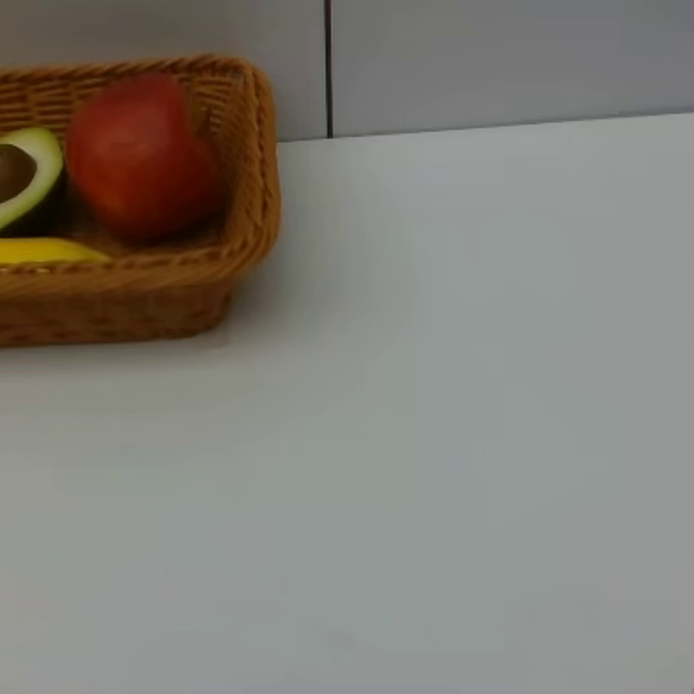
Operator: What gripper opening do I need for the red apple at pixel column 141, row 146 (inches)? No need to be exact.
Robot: 3in
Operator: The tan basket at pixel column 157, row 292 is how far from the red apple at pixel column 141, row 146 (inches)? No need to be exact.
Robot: 3in
